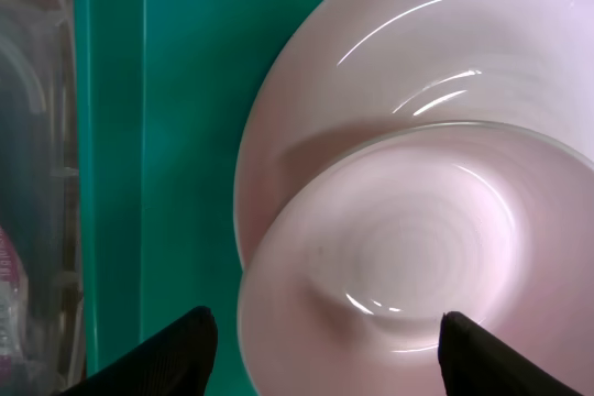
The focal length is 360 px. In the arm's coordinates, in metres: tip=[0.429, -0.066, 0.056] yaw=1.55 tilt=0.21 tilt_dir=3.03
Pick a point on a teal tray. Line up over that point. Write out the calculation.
Teal tray: pixel (175, 58)
Spot straight below the gripper: (323, 255)
Error right in the picture ≈ -0.056 m
Error up in the picture ≈ 0.073 m
Picture right, in the arm's axes = (cos(yaw), sin(yaw)) = (cos(1.55), sin(1.55)) = (0.021, 1.000)
Picture up, in the arm's axes = (-sin(yaw), cos(yaw)) = (-1.000, 0.021)
Move = error right × picture right + error up × picture up = -0.056 × (0.021, 1.000) + 0.073 × (-1.000, 0.021) = (-0.074, -0.054) m
Goal = tip + move = (0.429, -0.066) + (-0.074, -0.054) = (0.355, -0.120) m
Distance to move = √((-0.074)² + (-0.054)²) = 0.092 m
Lined up already (within 0.02 m)? 0.092 ≥ 0.02, so no
